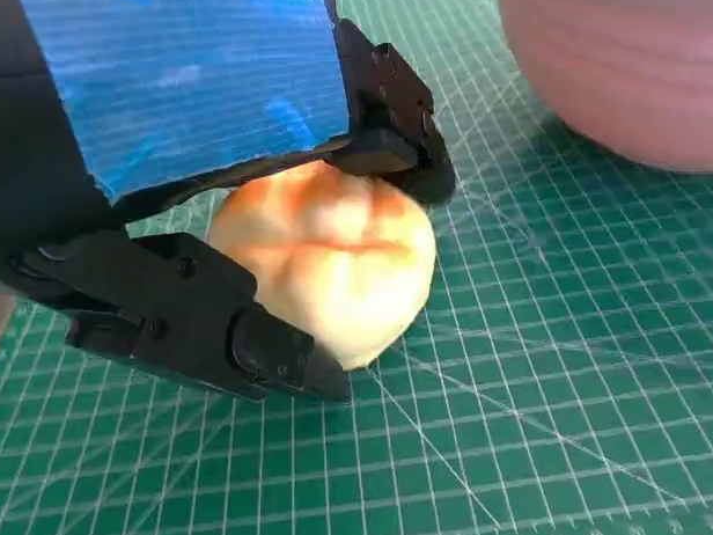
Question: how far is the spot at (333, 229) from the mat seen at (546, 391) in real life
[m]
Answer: That's roughly 0.082 meters.

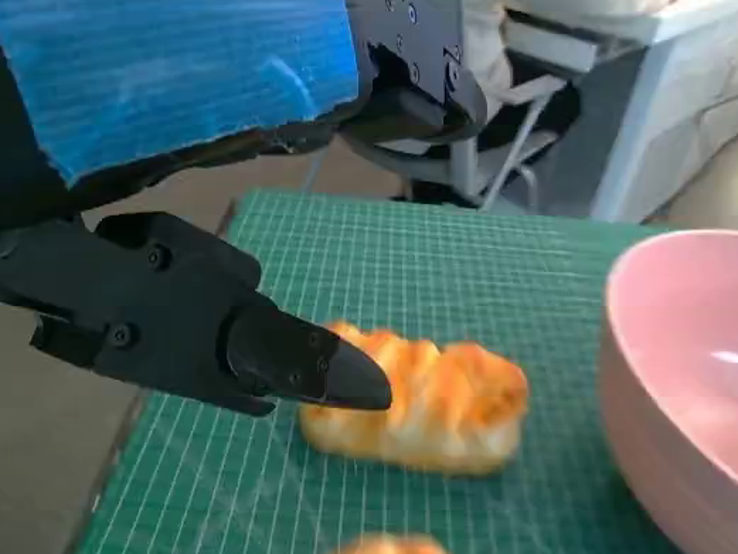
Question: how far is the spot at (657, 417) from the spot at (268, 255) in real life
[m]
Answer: That's roughly 0.280 meters.

